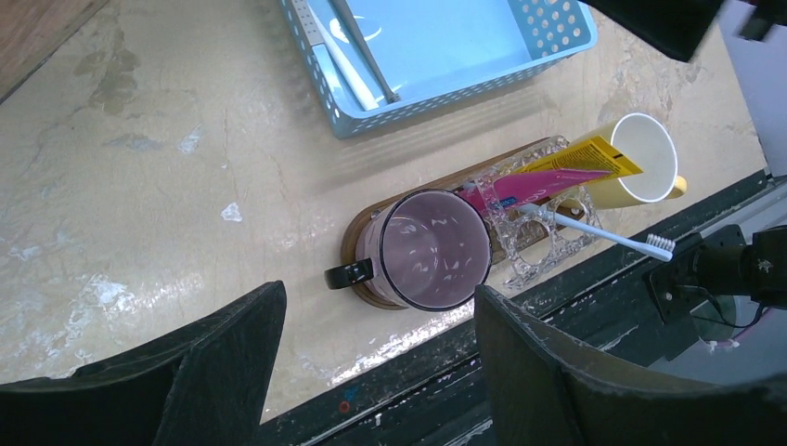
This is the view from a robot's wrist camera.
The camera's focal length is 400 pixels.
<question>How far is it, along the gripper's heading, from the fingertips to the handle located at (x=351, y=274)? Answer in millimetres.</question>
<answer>78</answer>
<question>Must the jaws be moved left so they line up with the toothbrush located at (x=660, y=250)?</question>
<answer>no</answer>
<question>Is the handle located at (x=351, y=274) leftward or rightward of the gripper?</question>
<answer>left</answer>
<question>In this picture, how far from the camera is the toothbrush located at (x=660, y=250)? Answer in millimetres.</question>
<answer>298</answer>
